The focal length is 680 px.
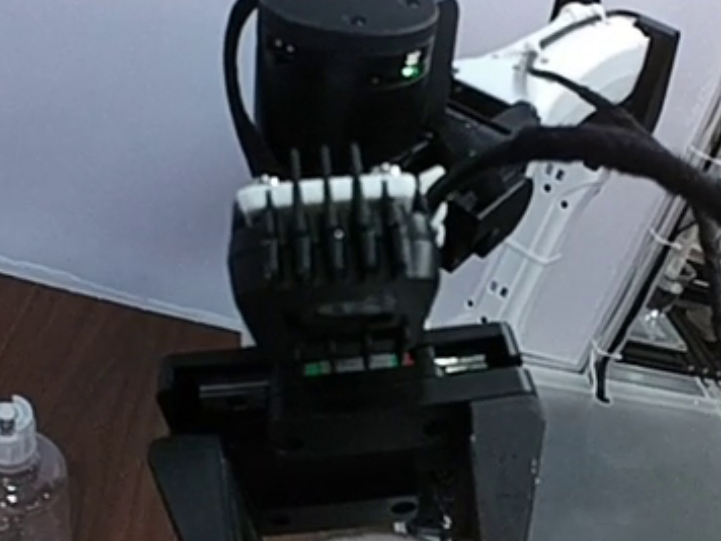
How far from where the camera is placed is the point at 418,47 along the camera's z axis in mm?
191

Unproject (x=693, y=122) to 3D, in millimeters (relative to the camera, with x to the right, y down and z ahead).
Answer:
(377, -167, 698)

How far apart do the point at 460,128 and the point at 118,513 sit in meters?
0.422

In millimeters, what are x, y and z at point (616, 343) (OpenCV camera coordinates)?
(329, 96, 833)

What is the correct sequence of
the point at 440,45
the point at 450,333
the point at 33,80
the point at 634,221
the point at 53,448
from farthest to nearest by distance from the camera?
1. the point at 634,221
2. the point at 33,80
3. the point at 53,448
4. the point at 440,45
5. the point at 450,333

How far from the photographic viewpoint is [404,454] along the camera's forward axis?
0.187 m

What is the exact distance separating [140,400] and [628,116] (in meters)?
0.490

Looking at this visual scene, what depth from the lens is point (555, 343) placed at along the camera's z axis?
846 mm

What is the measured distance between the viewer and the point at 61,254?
2.525ft

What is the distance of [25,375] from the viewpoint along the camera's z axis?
23.52 inches

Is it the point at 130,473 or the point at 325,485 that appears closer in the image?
the point at 325,485

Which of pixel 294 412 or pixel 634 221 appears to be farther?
pixel 634 221

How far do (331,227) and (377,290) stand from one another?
0.046 ft

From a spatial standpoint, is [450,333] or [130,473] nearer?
[450,333]

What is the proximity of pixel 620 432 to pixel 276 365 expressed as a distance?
0.709 metres

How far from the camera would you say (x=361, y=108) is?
19.6 centimetres

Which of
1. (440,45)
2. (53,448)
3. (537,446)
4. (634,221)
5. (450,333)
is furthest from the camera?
(634,221)

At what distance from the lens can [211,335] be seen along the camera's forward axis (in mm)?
738

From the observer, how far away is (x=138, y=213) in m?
0.745

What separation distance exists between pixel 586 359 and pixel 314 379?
29.84 inches

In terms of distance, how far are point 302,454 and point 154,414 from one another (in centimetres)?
48.0

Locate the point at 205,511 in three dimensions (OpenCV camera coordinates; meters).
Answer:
(-0.037, 0.058, 0.154)

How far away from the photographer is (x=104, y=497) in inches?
20.17
